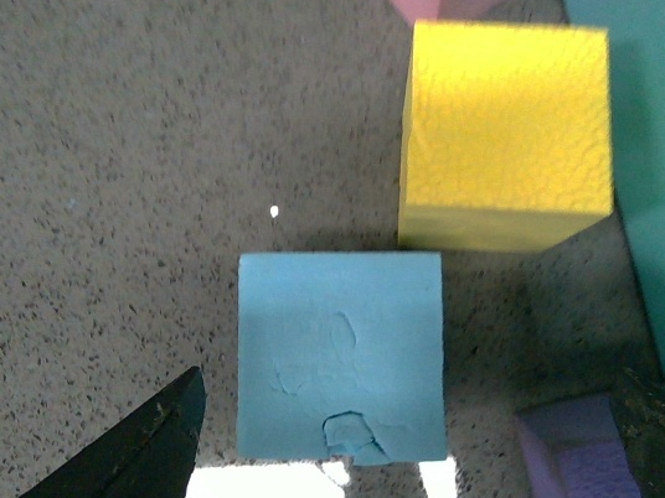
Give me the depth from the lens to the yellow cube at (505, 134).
approximately 134 mm
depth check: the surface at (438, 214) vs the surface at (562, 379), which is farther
the surface at (562, 379)
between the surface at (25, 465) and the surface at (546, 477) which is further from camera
the surface at (25, 465)
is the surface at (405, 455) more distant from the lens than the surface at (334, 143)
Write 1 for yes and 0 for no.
0
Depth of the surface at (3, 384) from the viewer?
approximately 199 mm
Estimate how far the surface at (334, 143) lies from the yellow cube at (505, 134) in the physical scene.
approximately 86 mm
